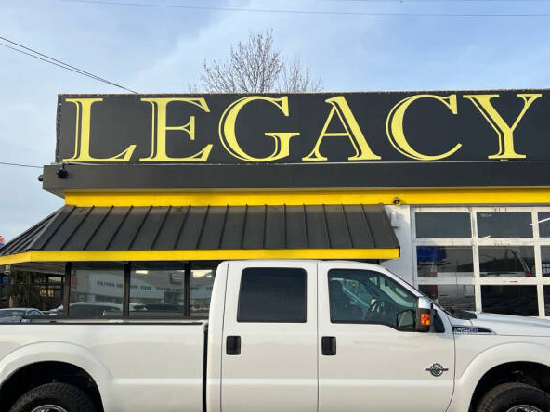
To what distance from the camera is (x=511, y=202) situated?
32.4 ft

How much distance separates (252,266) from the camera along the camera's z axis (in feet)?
19.0

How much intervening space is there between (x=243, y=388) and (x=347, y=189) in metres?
5.12

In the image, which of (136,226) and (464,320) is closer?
(464,320)

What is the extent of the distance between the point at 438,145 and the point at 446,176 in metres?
0.67

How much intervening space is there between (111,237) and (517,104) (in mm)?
7317

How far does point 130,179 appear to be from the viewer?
9755 millimetres

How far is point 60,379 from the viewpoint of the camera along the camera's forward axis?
575 centimetres

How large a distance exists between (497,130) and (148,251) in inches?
250

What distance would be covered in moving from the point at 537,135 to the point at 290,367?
7.00 meters

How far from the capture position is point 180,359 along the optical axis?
211 inches

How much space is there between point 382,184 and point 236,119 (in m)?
2.82

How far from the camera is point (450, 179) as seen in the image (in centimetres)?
964

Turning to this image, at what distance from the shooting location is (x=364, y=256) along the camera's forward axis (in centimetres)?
841

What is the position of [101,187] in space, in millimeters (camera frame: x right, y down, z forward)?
(-2982, -311, 9740)

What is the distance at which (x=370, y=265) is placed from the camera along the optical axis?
227 inches

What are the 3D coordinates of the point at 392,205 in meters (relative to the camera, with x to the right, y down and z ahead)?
(2.03, -0.01, 9.84)

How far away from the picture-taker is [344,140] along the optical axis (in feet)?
32.9

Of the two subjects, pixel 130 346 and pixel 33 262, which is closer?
pixel 130 346

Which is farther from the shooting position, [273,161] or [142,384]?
[273,161]

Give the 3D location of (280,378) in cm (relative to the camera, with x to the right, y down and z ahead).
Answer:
(5, 163, 534)
